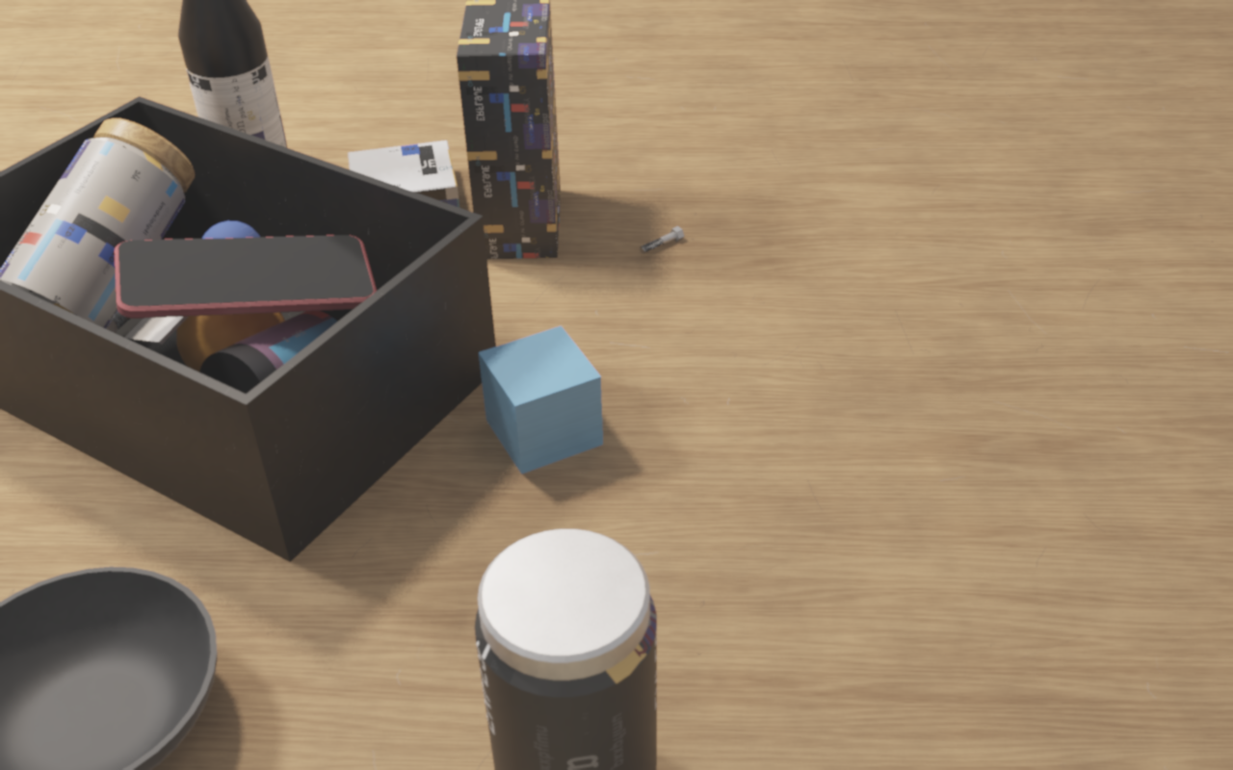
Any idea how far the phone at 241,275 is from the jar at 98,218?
approximately 10.4 cm
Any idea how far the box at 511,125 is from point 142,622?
approximately 40.3 cm
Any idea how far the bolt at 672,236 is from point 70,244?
approximately 41.4 cm
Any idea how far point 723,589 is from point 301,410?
approximately 24.9 cm
